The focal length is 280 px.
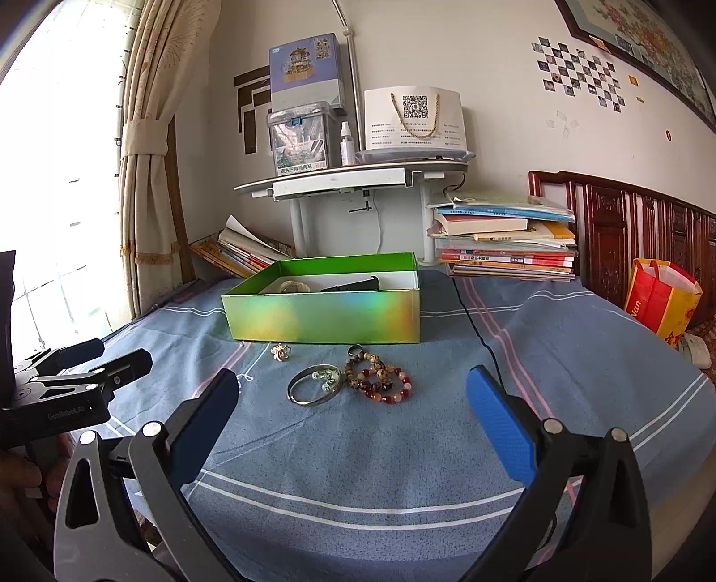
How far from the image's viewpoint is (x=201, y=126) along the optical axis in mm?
670

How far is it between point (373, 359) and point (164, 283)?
58.4 centimetres

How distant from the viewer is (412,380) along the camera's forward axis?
0.275 meters

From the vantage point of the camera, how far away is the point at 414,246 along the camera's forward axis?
755mm

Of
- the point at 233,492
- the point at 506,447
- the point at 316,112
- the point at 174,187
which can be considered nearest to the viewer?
the point at 506,447

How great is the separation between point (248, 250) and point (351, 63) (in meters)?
0.613

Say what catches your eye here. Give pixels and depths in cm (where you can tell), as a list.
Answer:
- silver bangle (316,391)
- green open box (322,314): 34.5 cm
- white desk shelf (349,179): 45.4 cm
- small gold brooch (280,353): 33.3 cm
- red-yellow bag (662,300)
- pale bracelet (293,285)

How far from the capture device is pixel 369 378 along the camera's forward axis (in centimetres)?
28.5

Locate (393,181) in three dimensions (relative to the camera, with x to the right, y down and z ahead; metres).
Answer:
(0.067, -0.187, 0.443)

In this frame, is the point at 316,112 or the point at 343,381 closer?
the point at 343,381

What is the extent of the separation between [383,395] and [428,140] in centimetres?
55.5

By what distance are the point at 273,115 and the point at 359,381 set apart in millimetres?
613

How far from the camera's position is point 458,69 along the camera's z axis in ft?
1.832

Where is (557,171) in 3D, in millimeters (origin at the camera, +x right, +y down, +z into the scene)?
(612, -360, 601)

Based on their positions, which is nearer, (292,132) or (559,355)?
(559,355)

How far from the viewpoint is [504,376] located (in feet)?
0.820

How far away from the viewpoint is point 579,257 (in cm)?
63.5

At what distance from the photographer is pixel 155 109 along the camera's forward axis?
0.417 m
